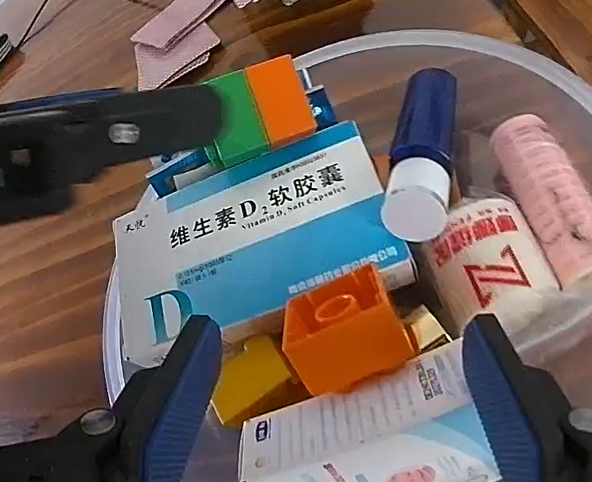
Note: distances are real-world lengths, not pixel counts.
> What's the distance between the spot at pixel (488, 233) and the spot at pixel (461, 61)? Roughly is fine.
9 cm
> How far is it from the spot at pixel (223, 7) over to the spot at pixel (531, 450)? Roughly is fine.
37 cm
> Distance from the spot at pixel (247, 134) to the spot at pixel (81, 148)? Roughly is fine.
9 cm
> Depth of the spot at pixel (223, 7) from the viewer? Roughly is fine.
35 cm
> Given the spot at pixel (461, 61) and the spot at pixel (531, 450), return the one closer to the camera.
The spot at pixel (531, 450)
